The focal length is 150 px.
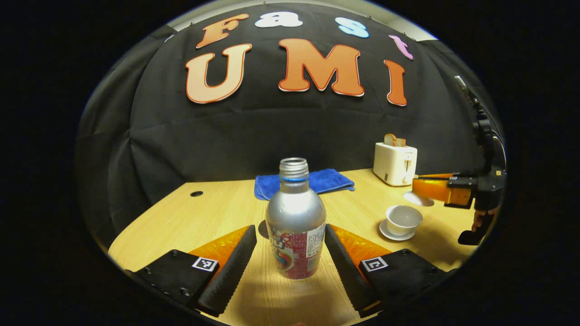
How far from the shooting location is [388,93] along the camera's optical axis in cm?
49.2

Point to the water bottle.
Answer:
(295, 222)

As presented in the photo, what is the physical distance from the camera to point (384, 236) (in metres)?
0.208

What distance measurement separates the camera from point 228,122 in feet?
1.587

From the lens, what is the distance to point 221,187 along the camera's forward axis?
0.486m

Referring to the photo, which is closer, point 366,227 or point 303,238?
point 303,238

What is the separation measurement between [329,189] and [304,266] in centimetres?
32.3

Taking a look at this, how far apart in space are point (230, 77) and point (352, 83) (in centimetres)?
48.8

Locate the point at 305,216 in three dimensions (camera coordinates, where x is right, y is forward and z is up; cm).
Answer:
(1.3, 11.2, -4.8)

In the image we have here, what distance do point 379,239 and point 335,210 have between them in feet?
0.459

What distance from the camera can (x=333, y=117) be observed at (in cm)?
52.5

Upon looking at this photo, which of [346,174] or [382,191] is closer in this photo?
[382,191]

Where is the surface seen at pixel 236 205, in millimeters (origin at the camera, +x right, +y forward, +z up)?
(-147, 368, -126)

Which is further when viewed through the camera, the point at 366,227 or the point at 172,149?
the point at 172,149

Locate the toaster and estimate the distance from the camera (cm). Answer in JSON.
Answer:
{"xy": [394, 164], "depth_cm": 42.3}

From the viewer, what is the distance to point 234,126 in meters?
0.491

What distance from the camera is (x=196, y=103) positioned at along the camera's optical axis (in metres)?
0.438

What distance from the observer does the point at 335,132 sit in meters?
0.545

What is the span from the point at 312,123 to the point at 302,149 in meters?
0.119
